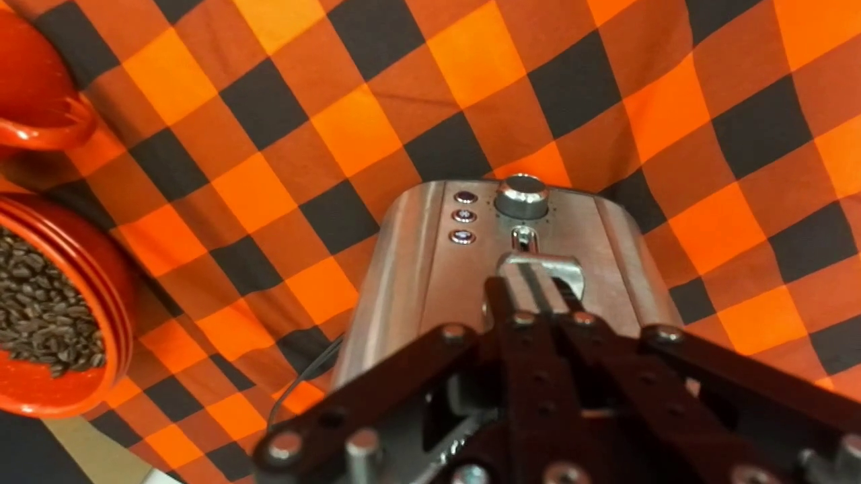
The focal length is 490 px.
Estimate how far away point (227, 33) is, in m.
0.275
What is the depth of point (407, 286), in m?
0.209
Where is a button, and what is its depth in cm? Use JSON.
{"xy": [465, 216], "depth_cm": 24.8}
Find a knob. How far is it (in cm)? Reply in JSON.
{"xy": [521, 192], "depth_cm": 24.4}
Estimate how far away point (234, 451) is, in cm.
43.3
